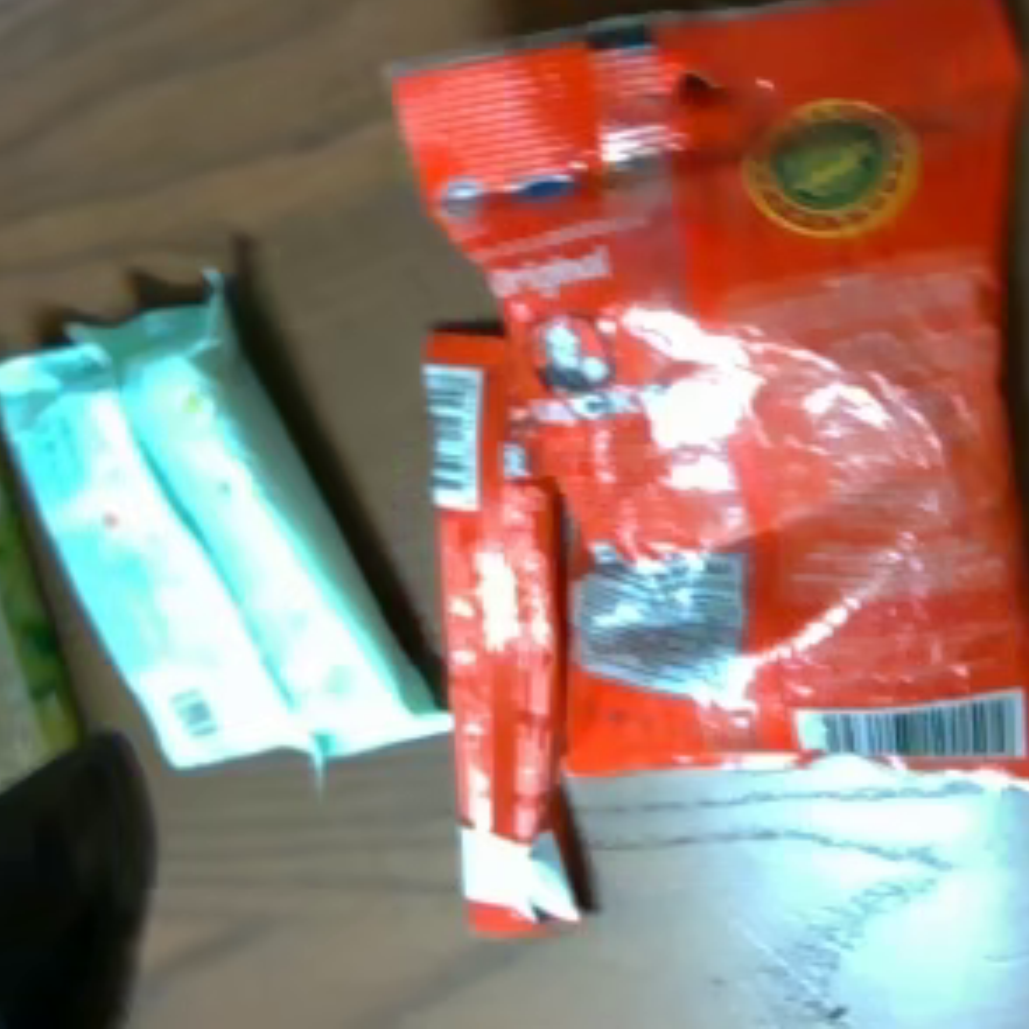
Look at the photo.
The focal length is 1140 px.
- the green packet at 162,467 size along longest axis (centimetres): 12.3
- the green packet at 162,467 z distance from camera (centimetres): 27.1
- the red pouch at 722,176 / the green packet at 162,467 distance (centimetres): 15.4
